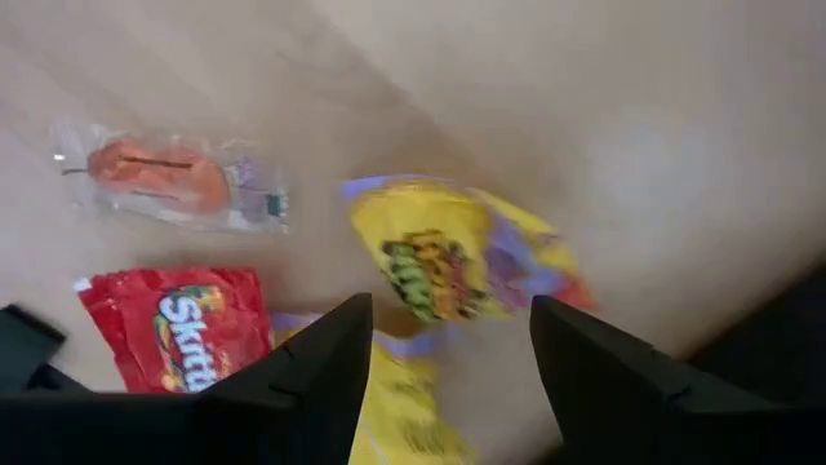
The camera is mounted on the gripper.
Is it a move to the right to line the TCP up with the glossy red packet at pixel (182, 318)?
no
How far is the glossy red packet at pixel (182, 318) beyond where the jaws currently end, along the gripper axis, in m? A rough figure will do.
0.04 m
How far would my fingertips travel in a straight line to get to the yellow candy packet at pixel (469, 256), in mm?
18 mm
